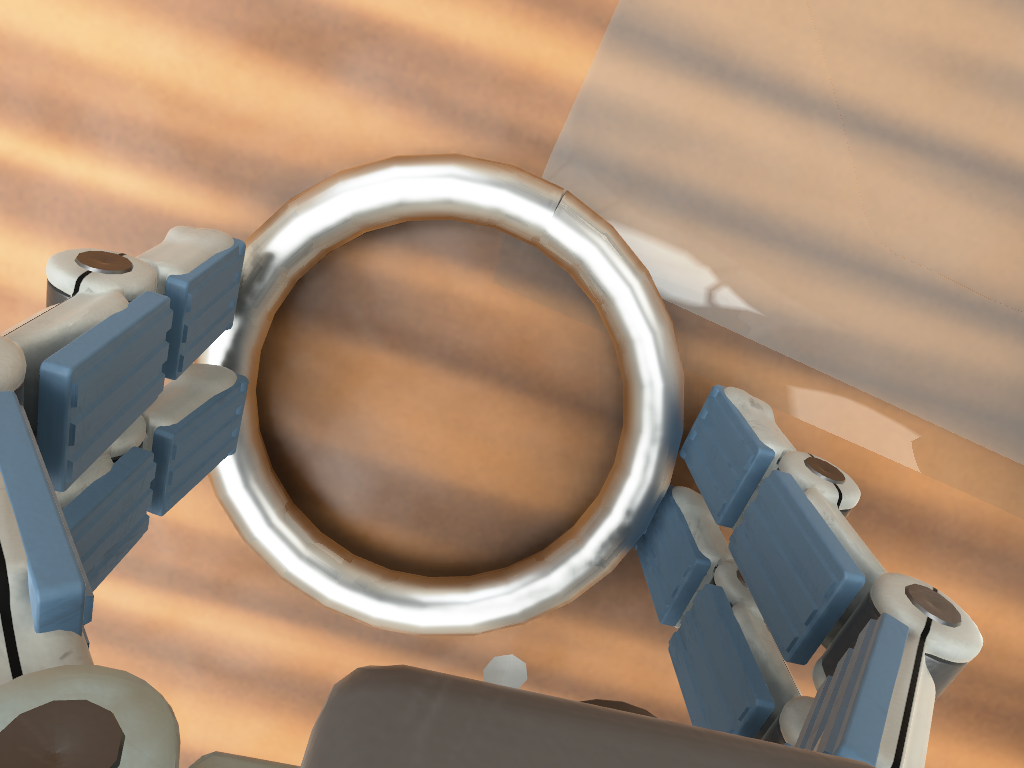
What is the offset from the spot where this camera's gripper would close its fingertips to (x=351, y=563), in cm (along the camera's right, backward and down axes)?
(-2.8, -1.7, 3.4)

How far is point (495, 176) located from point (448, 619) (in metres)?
0.101

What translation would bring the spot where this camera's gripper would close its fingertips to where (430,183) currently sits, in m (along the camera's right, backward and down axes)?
(-0.006, 0.004, -0.051)

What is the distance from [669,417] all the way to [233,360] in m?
0.097

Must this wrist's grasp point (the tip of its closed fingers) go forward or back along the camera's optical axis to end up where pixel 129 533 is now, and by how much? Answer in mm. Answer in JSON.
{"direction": "back", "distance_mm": 31}

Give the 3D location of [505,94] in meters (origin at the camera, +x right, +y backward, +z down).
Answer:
(-0.001, -0.156, -0.065)

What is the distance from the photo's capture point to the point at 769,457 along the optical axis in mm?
132

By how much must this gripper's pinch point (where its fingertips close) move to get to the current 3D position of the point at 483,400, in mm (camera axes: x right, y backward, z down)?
(4, -20, -5)

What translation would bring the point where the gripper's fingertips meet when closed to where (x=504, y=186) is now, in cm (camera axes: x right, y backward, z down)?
(0.9, 0.4, -5.1)

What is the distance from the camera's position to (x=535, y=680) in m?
0.183

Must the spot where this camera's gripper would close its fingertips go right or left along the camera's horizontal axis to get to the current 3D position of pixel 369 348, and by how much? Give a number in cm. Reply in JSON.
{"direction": "left", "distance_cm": 2.3}

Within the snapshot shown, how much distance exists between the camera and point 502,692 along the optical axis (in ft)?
0.107

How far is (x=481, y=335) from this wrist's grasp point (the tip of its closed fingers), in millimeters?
27

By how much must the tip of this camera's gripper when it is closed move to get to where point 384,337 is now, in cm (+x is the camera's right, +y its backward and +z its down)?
(-1.9, -1.7, -2.1)

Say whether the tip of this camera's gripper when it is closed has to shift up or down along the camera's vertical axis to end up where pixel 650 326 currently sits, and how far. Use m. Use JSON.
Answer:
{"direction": "up", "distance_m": 0.022}

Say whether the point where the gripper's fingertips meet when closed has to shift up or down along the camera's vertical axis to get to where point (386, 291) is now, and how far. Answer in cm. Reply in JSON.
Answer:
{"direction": "up", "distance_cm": 3.1}

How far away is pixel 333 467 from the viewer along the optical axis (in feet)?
0.563

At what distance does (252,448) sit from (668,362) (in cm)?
9.6

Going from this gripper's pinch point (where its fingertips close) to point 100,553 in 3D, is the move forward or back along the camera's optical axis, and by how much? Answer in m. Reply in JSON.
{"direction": "back", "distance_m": 0.041}

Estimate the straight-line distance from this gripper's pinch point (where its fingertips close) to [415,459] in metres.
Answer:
0.027
